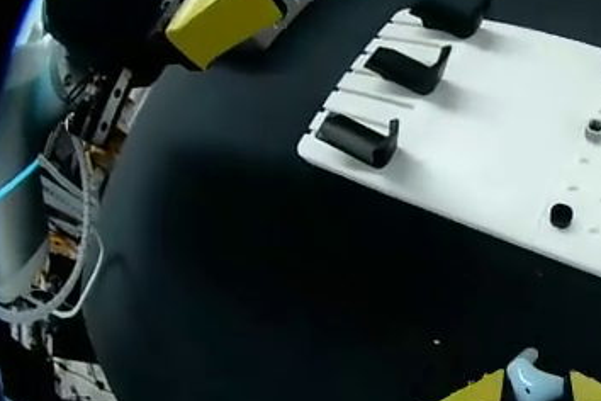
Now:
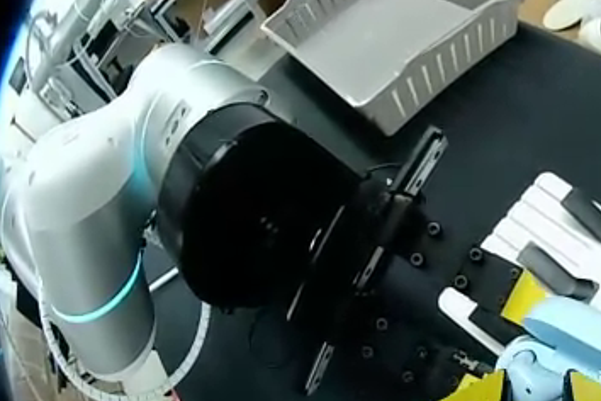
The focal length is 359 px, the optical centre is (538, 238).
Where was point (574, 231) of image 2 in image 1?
[432, 40]
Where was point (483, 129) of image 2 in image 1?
[344, 9]
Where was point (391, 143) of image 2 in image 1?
[265, 52]
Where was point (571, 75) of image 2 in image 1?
out of view
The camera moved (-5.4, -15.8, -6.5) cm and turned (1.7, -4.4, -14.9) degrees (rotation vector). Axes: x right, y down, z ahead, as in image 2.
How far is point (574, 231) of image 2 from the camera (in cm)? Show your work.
Same point in image 1: (432, 40)
Lens distortion: too large to triangulate
Depth ≈ 31.9 cm
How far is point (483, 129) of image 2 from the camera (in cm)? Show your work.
Same point in image 1: (344, 9)
Lens distortion: too large to triangulate
Depth ≈ 36.2 cm
